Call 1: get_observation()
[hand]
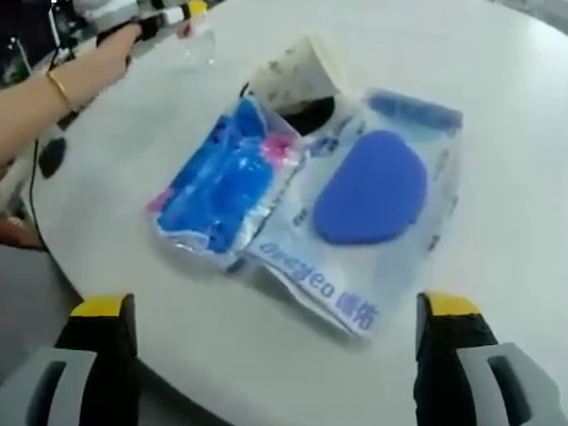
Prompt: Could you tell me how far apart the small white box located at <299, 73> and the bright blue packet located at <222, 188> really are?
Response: 12.2 centimetres.

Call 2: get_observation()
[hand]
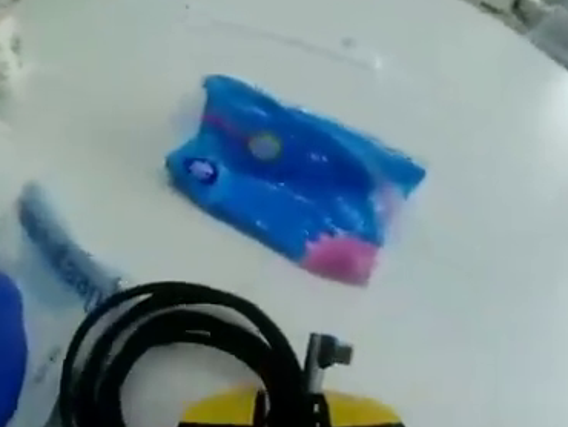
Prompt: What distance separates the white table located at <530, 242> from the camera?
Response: 20.2 centimetres.

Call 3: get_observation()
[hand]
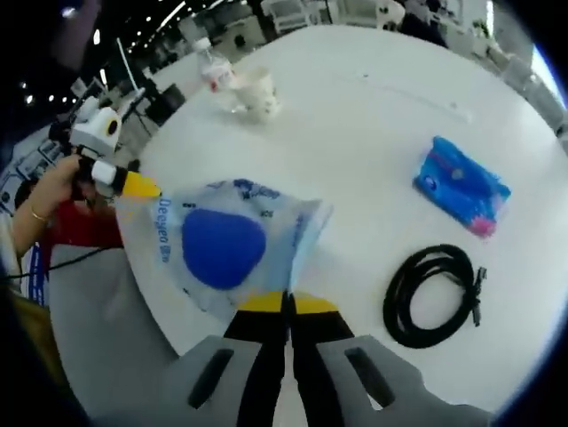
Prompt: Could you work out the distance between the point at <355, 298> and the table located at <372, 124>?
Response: 23.3 centimetres.

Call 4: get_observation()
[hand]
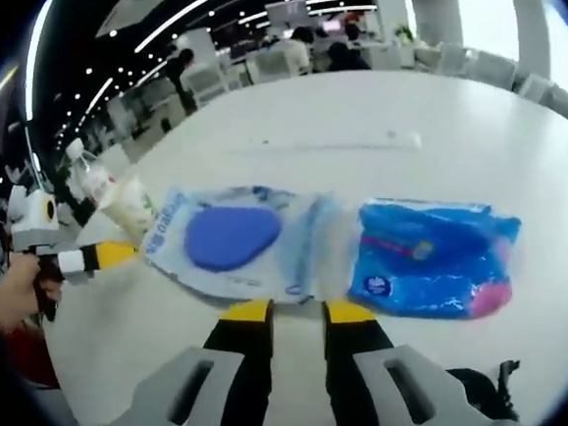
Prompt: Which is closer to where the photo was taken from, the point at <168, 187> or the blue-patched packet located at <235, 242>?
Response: The blue-patched packet located at <235, 242>.

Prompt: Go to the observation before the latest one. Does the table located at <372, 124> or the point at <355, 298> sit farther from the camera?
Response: The table located at <372, 124>.

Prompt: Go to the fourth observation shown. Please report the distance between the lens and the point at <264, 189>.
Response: 23.1 centimetres.

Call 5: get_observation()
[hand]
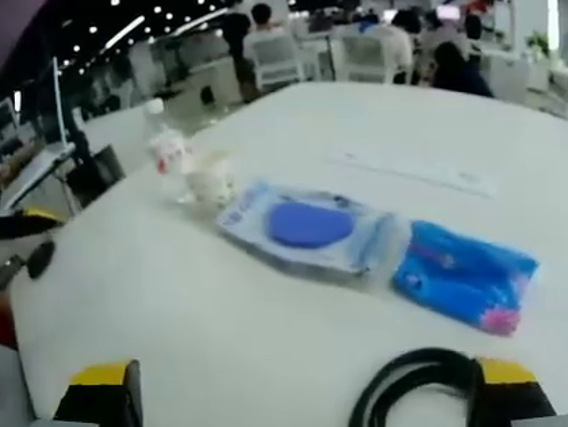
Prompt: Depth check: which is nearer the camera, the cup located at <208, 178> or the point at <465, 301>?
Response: The point at <465, 301>.

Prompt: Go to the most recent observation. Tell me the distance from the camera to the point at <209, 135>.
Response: 75.1 centimetres.

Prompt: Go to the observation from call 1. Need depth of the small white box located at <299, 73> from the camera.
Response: 20.5 centimetres.

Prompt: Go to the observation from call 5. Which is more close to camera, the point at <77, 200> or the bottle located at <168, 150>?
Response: The bottle located at <168, 150>.

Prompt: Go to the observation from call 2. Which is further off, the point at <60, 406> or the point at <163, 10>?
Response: The point at <163, 10>.

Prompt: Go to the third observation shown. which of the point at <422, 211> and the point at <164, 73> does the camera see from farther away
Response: The point at <164, 73>.

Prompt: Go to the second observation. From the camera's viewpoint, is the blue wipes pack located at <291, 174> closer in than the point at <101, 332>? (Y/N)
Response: N.

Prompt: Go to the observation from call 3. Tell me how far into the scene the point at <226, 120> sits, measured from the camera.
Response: 34.4 centimetres.

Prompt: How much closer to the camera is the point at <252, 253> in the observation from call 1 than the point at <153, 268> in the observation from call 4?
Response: 4.0 centimetres.

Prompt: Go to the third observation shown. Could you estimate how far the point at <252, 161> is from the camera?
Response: 26.7 centimetres.

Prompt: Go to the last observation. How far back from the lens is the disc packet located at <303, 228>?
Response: 32.6 centimetres.

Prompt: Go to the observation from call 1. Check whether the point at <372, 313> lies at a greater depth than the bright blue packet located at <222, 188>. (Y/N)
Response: N.

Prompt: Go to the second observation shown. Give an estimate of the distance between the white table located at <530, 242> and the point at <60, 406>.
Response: 31.5 centimetres.

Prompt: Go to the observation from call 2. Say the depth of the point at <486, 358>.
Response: 14.9 centimetres.

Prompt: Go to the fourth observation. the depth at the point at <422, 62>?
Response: 169.1 centimetres.

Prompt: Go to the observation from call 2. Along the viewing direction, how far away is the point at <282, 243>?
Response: 17.0 centimetres.

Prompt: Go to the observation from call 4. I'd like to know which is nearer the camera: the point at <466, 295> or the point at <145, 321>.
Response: The point at <466, 295>.

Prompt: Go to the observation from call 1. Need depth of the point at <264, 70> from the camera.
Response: 22.5 centimetres.

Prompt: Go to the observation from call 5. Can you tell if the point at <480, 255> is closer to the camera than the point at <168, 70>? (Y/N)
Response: Y.

